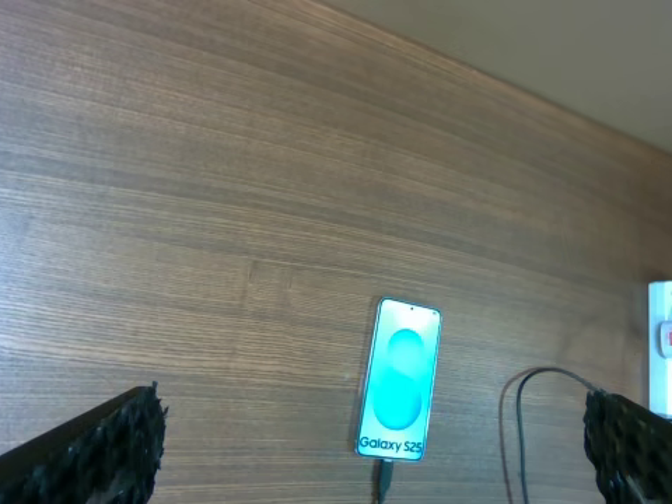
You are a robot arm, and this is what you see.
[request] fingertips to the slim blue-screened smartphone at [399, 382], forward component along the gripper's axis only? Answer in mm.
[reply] 264 millimeters
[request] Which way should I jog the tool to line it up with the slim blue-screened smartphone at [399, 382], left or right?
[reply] Right
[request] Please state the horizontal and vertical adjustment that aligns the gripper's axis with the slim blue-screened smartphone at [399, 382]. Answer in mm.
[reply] 16 millimeters right and 230 millimeters down
